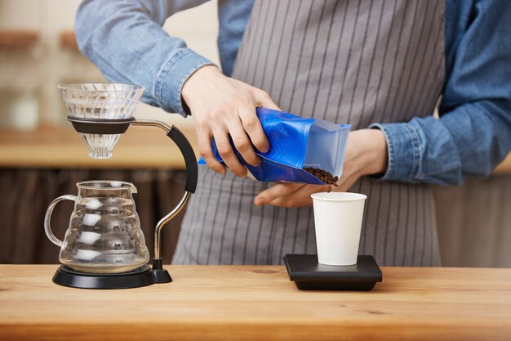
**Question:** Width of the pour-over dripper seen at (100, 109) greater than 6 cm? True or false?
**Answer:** true

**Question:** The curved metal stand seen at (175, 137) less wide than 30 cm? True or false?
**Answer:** true

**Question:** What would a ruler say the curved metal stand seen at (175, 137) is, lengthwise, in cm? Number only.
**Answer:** 21

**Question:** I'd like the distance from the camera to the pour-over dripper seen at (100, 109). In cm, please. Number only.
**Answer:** 139

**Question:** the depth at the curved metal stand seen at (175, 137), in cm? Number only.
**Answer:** 147

